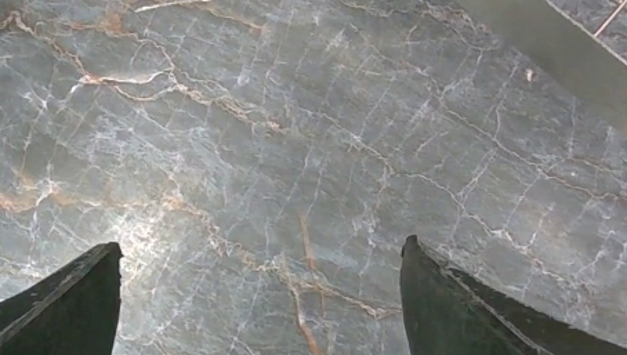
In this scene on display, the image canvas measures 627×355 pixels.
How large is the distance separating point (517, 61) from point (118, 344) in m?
0.20

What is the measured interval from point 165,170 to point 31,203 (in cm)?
5.8

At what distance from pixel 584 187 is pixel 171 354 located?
0.578 ft

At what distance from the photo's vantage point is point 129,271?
23.5 cm

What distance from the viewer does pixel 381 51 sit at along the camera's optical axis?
10.17 inches

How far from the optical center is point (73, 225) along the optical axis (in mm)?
239

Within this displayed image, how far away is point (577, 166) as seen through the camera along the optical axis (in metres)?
0.25

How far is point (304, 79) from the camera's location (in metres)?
0.26

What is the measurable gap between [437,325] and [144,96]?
0.18 m

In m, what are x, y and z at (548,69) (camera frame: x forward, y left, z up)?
(0.201, -0.076, 0.035)

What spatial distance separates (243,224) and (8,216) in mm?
99

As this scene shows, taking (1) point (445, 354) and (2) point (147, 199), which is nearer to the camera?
(1) point (445, 354)

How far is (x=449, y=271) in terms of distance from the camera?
0.12 metres

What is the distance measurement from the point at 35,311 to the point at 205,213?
14.8 centimetres

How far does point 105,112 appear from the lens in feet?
0.82

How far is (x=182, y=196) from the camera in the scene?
24.3cm

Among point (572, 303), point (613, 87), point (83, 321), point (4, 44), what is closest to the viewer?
point (83, 321)

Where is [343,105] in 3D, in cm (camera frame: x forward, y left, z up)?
(25.3, -1.2, 3.0)

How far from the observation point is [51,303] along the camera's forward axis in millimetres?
98

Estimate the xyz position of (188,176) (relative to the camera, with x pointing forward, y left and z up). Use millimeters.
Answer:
(245, 52, 1)

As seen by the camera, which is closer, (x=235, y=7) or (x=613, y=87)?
(x=613, y=87)

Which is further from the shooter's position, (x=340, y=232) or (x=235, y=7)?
(x=235, y=7)

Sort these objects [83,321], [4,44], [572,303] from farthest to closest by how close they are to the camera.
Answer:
[4,44]
[572,303]
[83,321]
